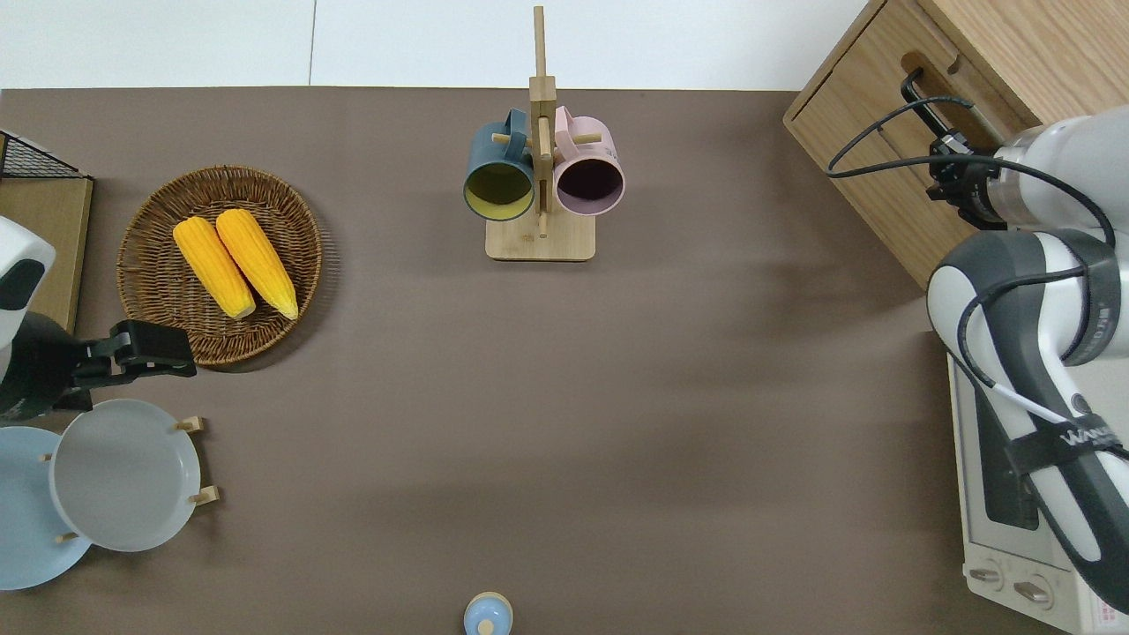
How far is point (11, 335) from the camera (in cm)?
34.9
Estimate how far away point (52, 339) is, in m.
0.393
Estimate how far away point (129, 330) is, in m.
0.426
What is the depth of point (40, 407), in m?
0.393
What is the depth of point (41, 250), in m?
0.349
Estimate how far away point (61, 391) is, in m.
0.400
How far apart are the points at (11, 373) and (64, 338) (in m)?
0.046
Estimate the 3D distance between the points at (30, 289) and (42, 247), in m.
0.026
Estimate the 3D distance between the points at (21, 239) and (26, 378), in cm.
8.8
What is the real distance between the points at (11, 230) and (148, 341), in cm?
11.4
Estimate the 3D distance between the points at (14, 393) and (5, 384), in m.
0.009
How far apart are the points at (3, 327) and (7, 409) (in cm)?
6.2
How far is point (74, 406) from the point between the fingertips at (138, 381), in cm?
4.7
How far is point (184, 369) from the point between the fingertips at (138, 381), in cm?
5.0
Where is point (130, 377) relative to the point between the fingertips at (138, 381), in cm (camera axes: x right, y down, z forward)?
4.0, -1.0, -6.7
